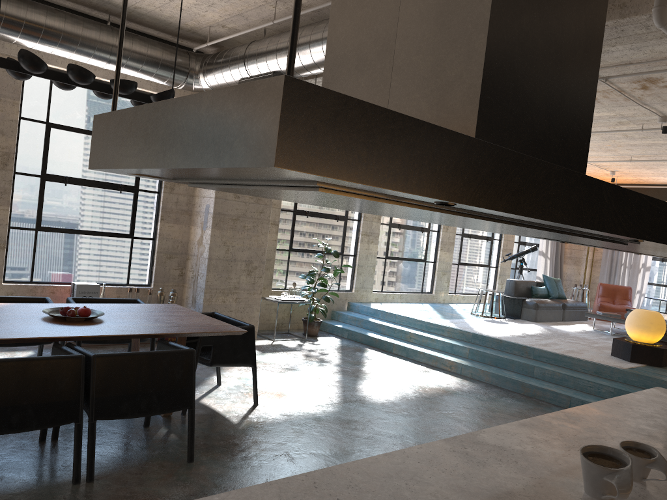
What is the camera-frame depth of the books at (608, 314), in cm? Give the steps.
Opposite edges: (596, 312), (621, 316)
Actual span across the line of sight ≈ 44.0 cm
Span in pixels = √((621 − 596)² + (316 − 312)²) = 25 px
Focal length ≈ 580 px
Distance = focal length × actual span ÷ span in pixels = 580 × 44.0 ÷ 25 = 1020.8 cm
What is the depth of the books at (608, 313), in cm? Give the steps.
Opposite edges: (596, 312), (621, 315)
Actual span across the line of sight ≈ 43.2 cm
Span in pixels = √((621 − 596)² + (315 − 312)²) = 25 px
Distance = focal length × actual span ÷ span in pixels = 580 × 43.2 ÷ 25 = 1002.2 cm
